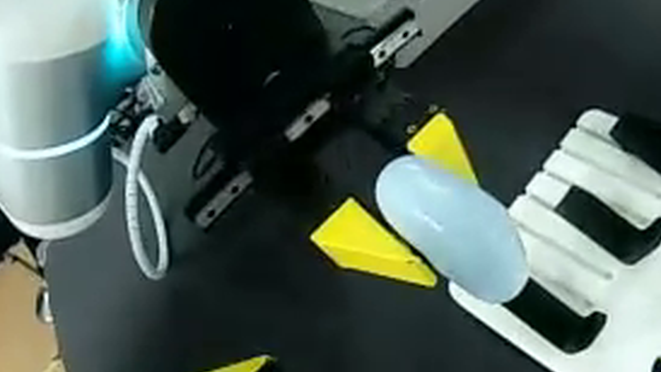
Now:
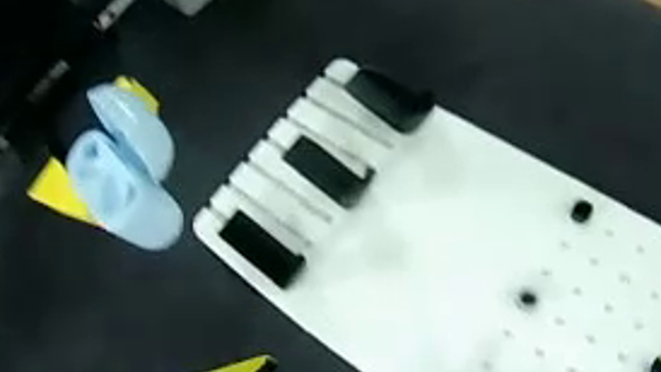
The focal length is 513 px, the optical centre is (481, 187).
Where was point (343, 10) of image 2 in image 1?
[570, 62]
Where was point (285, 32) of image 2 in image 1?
[519, 84]
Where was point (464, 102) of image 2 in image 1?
out of view
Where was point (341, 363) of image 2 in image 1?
out of view
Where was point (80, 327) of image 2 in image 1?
out of view
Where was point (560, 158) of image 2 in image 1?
out of view
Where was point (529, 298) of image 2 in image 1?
out of view
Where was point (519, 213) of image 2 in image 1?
out of view
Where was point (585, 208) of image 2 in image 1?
out of view
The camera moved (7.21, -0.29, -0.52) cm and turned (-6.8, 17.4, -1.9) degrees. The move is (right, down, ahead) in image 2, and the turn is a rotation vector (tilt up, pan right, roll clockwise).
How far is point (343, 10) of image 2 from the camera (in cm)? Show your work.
In image 1: (570, 62)
Lens distortion: too large to triangulate
Depth ≈ 38.1 cm
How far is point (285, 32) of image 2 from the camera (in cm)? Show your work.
In image 1: (519, 84)
Lens distortion: too large to triangulate
Depth ≈ 37.3 cm
